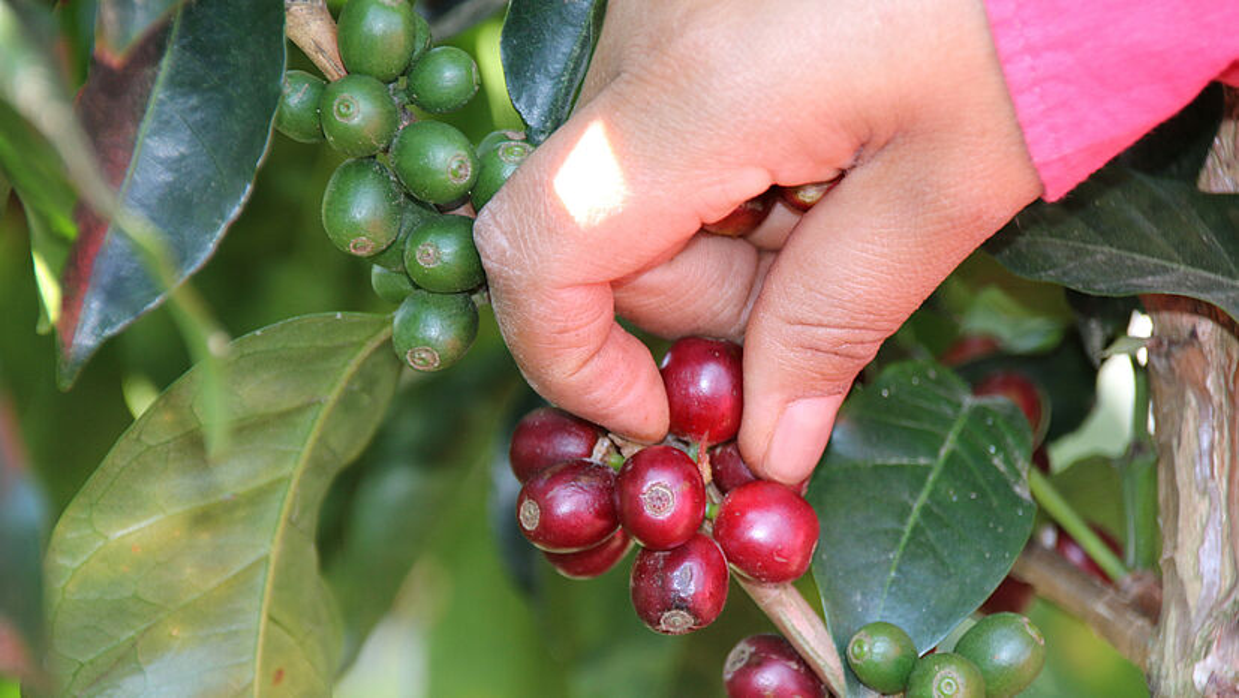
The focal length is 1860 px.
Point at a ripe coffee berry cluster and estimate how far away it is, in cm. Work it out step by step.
Position in the image: (662, 496)
Opposite edges: (510, 457), (815, 538)
Apparent size = √((815 − 510)² + (538 − 457)²) = 316 px
Real size ≈ 4.5 cm
Distance = focal length × real size ÷ apparent size = 1860 × 4.5 ÷ 316 = 26.5 cm
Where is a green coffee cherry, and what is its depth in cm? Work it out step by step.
Position in the image: (361, 207)
Opposite edges: (360, 255), (363, 159)
Apparent size = √((363 − 360)² + (255 − 159)²) = 96 px
Real size ≈ 1.4 cm
Distance = focal length × real size ÷ apparent size = 1860 × 1.4 ÷ 96 = 27.1 cm
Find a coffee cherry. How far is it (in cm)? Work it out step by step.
Position in the image: (767, 532)
Opposite edges: (725, 498), (808, 566)
Apparent size = √((808 − 725)² + (566 − 498)²) = 107 px
Real size ≈ 1.5 cm
Distance = focal length × real size ÷ apparent size = 1860 × 1.5 ÷ 107 = 26.1 cm
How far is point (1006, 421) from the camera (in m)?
0.308
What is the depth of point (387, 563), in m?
0.373
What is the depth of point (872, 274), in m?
0.253
